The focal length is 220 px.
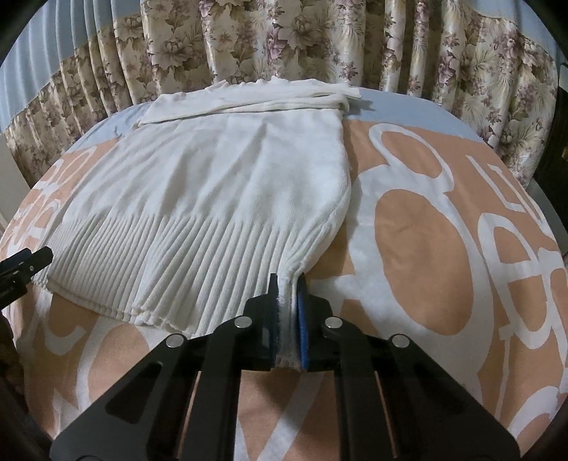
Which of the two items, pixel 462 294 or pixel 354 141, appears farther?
pixel 354 141

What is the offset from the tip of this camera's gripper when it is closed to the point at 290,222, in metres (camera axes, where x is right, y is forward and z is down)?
(0.003, 0.023, -0.039)

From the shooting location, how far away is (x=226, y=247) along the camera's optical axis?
0.461 feet

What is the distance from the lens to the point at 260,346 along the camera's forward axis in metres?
0.069

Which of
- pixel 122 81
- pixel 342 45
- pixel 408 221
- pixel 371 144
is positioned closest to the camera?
pixel 408 221

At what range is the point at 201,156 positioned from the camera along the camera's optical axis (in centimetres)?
21.5

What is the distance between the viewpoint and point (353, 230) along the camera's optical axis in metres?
0.152

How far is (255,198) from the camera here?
16.9cm

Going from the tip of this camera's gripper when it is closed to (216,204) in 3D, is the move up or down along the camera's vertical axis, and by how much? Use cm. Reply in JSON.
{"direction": "up", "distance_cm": 5.4}

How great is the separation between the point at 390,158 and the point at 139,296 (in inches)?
10.33

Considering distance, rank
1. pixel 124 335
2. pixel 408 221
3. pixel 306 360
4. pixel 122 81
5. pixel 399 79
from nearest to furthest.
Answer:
pixel 306 360
pixel 124 335
pixel 408 221
pixel 399 79
pixel 122 81

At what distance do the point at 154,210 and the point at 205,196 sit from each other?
0.047 metres

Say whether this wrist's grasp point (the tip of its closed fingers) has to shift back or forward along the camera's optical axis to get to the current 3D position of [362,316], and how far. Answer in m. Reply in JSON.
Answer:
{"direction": "back", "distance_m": 0.018}

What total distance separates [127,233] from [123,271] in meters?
0.038

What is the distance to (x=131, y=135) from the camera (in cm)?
30.6

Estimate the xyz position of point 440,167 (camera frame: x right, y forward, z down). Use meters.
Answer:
(0.186, 0.205, -0.070)

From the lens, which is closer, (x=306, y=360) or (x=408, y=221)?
(x=306, y=360)

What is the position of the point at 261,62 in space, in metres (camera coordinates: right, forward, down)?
(-0.078, 0.604, -0.571)

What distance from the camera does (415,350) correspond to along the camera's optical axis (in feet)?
0.187

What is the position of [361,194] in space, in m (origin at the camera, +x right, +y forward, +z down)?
(0.065, 0.177, -0.027)

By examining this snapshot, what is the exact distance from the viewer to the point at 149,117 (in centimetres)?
33.7

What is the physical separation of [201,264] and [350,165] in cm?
16.5

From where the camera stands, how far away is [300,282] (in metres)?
0.114

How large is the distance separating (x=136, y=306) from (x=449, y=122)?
0.553m

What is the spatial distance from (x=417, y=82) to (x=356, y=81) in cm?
20.2

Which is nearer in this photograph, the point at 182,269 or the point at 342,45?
the point at 182,269

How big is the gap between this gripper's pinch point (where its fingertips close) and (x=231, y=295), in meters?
0.033
